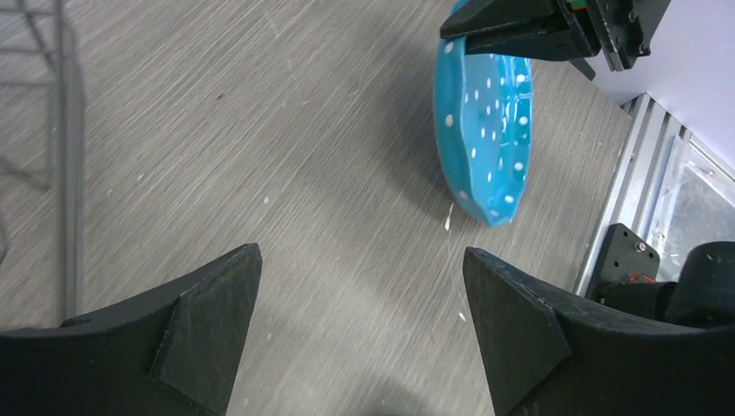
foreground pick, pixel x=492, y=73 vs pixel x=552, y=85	pixel x=492, y=73
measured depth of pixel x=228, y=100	308 mm
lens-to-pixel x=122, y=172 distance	268 mm
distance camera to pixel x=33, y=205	246 mm
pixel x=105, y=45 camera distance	286 mm
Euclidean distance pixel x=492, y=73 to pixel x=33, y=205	369 mm
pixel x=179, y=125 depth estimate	290 mm
